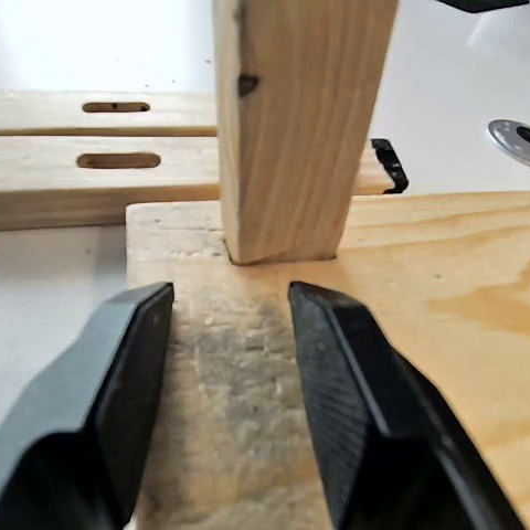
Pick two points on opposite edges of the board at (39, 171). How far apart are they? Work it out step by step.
Real size ~ 4.0 cm
Edge pixels: (39, 137), (41, 226)
Size in pixels = sqrt((41 - 39)**2 + (226 - 137)**2) = 89 px
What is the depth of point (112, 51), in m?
0.237
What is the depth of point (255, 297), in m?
0.109
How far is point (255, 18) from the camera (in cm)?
6.7
